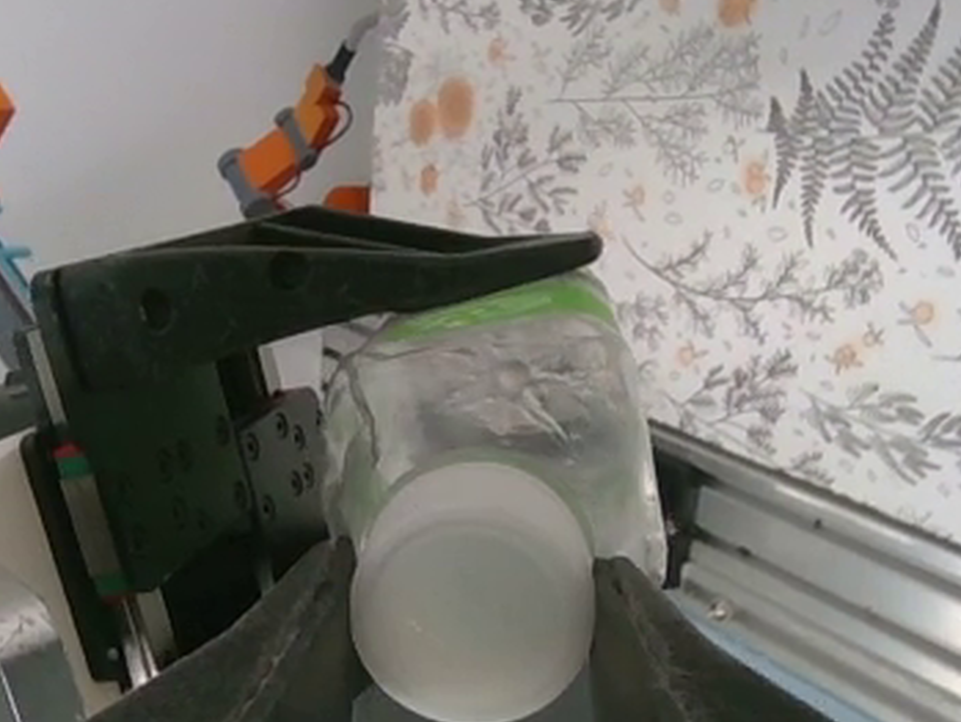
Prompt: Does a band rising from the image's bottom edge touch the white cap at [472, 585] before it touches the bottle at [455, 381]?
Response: yes

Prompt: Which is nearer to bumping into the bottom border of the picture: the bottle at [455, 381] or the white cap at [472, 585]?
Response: the white cap

